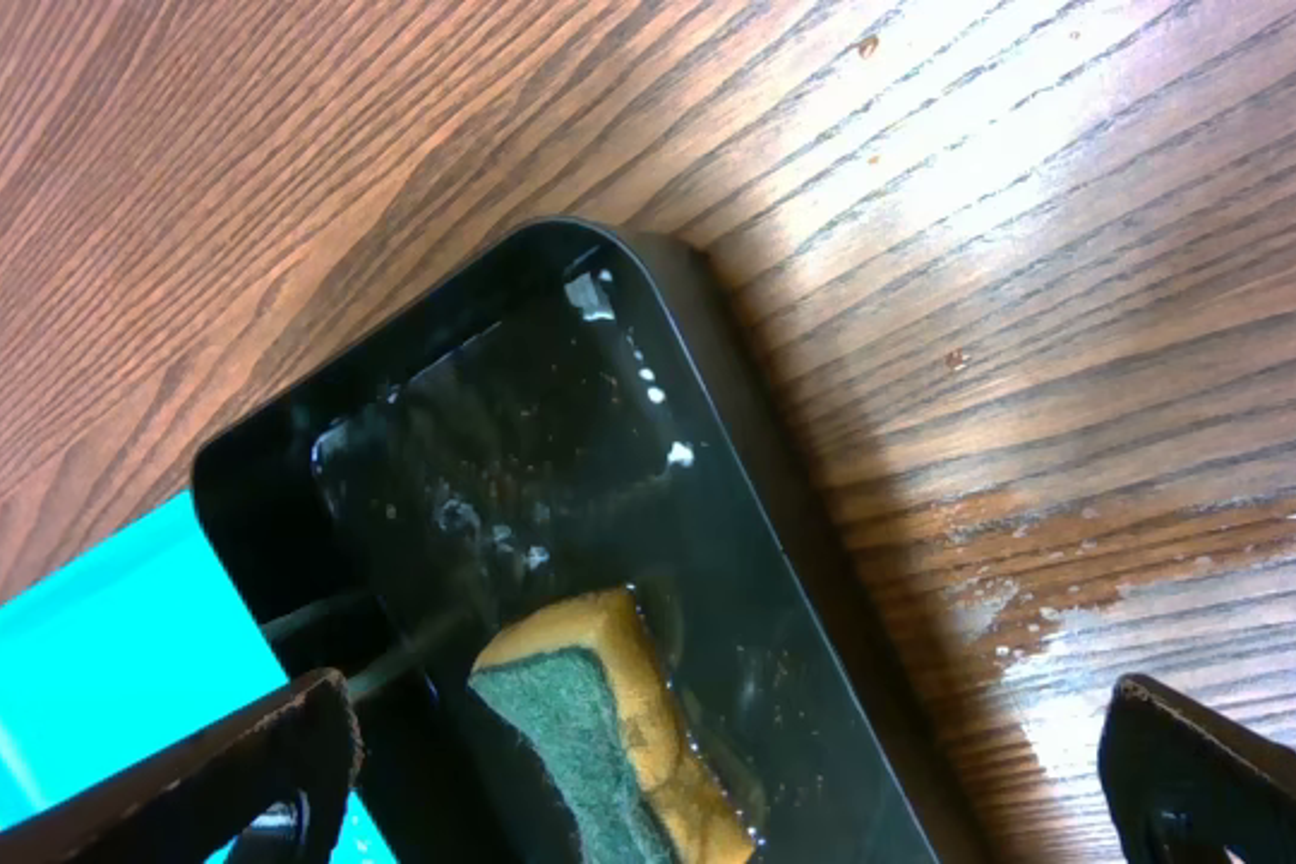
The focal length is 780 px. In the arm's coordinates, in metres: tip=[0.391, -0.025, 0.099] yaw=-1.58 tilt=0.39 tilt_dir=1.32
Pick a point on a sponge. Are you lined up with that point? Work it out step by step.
Sponge: pixel (570, 682)
Going straight down, the gripper lands at: (892, 441)
Gap right in the image ≈ -0.076 m
Gap up in the image ≈ -0.072 m
Image right, in the arm's axes = (cos(yaw), sin(yaw)) = (cos(-1.58), sin(-1.58)) = (-0.009, -1.000)
Image up, in the arm's axes = (-sin(yaw), cos(yaw)) = (1.000, -0.009)
Move = gap right · image right + gap up · image up = -0.076 · (-0.009, -1.000) + (-0.072) · (1.000, -0.009) = (-0.071, 0.077) m
New position = tip + move = (0.391, -0.025) + (-0.071, 0.077) = (0.320, 0.052) m
Length of the move = √((-0.071)² + 0.077²) = 0.105 m
Lined up (within 0.02 m)? 0.105 ≥ 0.02, so no
